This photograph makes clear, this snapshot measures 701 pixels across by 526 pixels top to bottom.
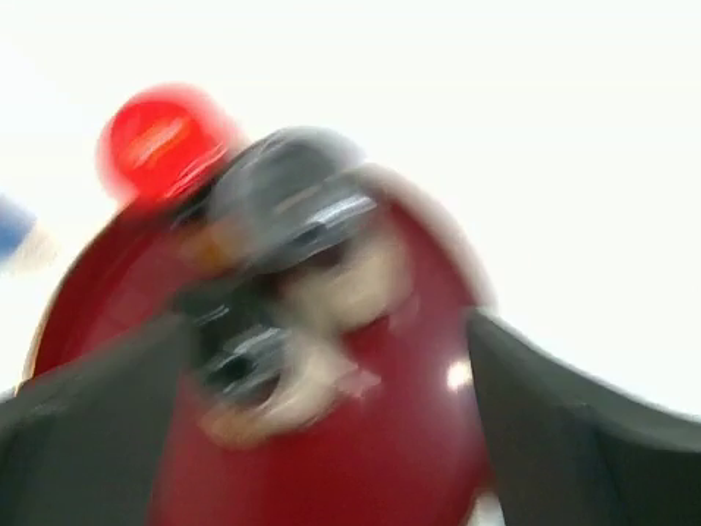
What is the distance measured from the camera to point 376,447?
0.33 metres

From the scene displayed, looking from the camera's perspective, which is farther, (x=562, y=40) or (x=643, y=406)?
(x=562, y=40)

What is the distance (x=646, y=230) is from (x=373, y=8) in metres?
0.26

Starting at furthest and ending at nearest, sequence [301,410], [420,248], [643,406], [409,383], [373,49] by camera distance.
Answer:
[373,49]
[420,248]
[409,383]
[301,410]
[643,406]

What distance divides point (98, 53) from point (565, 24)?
0.39 metres

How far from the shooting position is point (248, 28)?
18.52 inches

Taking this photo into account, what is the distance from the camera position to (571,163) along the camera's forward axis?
370 millimetres

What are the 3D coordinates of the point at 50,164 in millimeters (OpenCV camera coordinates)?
(-246, -81, 465)

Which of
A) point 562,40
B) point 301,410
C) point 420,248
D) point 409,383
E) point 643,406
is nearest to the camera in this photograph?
point 643,406

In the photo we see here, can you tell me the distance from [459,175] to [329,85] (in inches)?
4.96

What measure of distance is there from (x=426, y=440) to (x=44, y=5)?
0.53 metres

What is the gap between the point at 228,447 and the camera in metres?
0.35

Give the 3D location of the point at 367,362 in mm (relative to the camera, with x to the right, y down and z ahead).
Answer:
(10, 60, 349)

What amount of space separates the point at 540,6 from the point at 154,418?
0.41m

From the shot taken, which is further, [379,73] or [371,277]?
[379,73]

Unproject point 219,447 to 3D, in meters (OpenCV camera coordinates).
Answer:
(-0.080, 0.112, 0.351)

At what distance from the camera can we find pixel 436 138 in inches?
15.62

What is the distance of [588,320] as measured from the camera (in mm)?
334

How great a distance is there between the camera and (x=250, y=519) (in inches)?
13.10

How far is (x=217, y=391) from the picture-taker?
246 millimetres

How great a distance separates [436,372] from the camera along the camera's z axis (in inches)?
13.34

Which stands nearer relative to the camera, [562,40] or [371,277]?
[371,277]

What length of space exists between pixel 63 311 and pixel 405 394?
0.24 m
